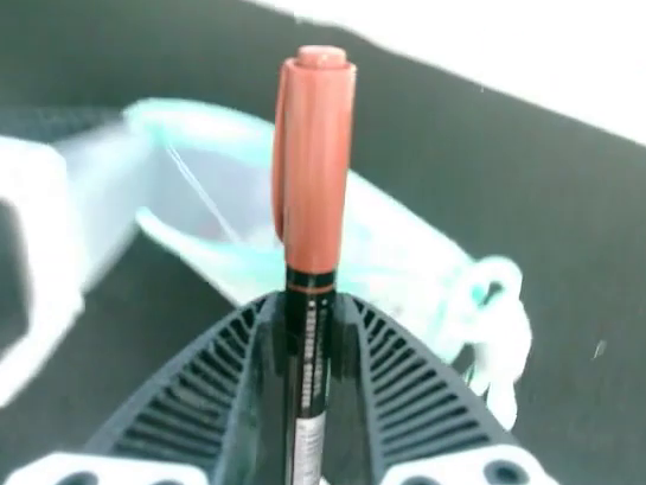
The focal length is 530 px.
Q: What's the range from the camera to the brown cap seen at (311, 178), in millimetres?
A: 115 millimetres, roughly.
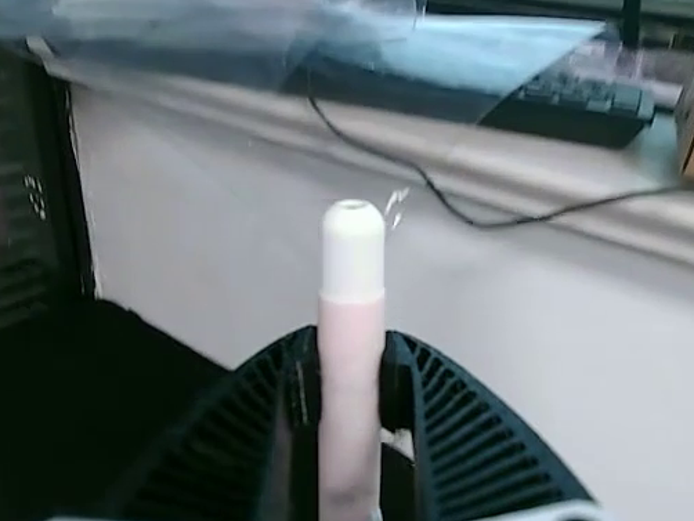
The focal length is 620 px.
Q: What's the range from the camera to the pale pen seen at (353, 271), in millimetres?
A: 123 millimetres, roughly.
